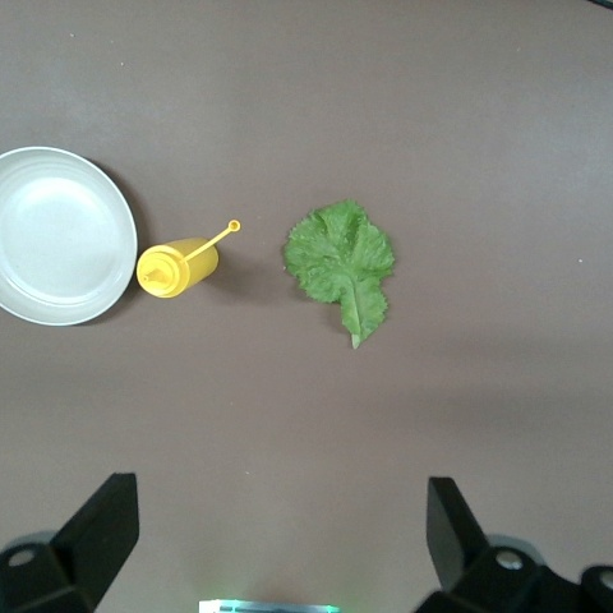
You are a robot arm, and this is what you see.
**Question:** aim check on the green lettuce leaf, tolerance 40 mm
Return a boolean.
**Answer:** false

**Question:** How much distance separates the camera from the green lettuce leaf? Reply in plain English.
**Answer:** Its depth is about 569 mm.

